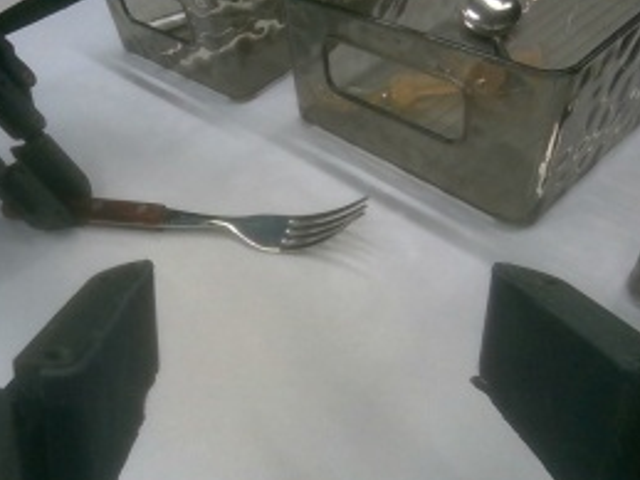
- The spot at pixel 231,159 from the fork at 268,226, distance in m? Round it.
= 0.06
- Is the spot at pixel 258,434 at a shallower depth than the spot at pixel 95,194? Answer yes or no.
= Yes
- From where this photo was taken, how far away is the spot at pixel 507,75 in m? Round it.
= 0.20
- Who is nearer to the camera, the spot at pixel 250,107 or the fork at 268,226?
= fork at 268,226
